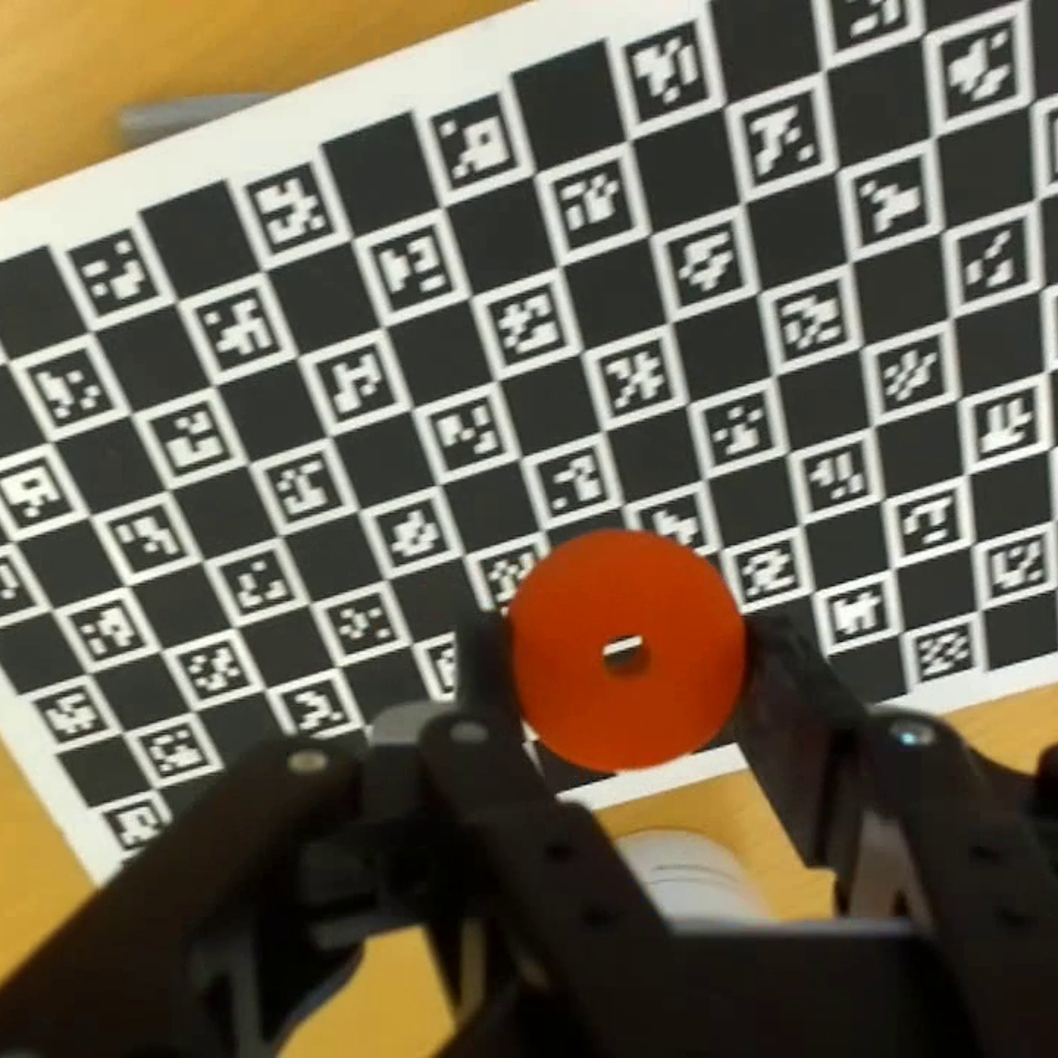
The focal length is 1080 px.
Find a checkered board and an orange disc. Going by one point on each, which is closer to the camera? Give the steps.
Checkered board: at (698, 274), depth ≈ 23.4 cm
Orange disc: at (626, 619), depth ≈ 15.4 cm
Depths: 15.4 < 23.4
Closer: orange disc
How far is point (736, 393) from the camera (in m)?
0.247
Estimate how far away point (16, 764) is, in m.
0.302
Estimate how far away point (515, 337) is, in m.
0.238
